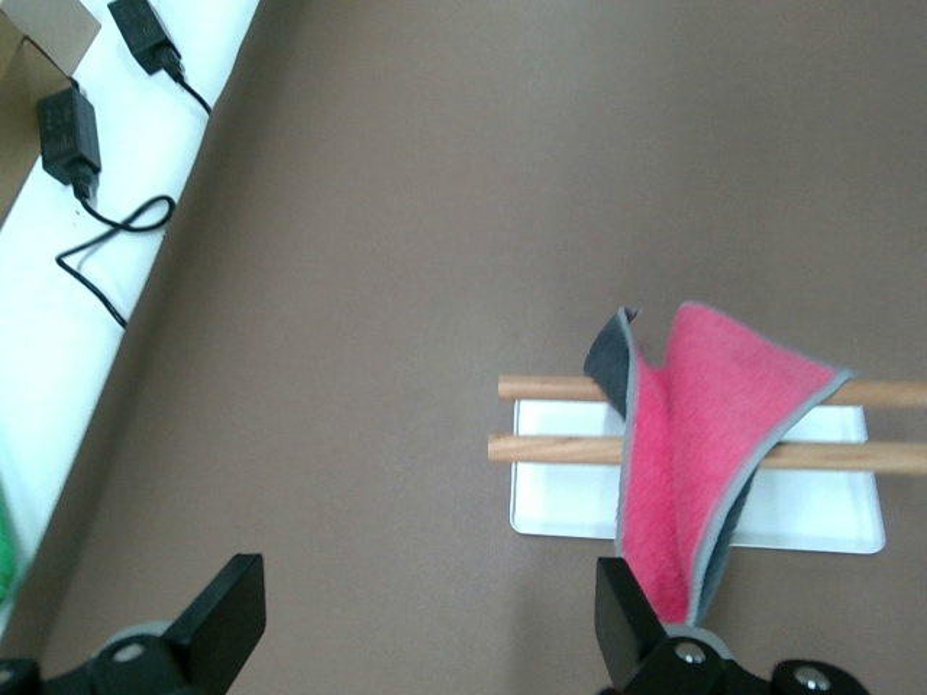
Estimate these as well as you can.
lateral and vertical fingertip move to the towel near <706, 413>: Right by 121 mm; up by 26 mm
fingertip plane to the towel near <706, 413>: 98 mm
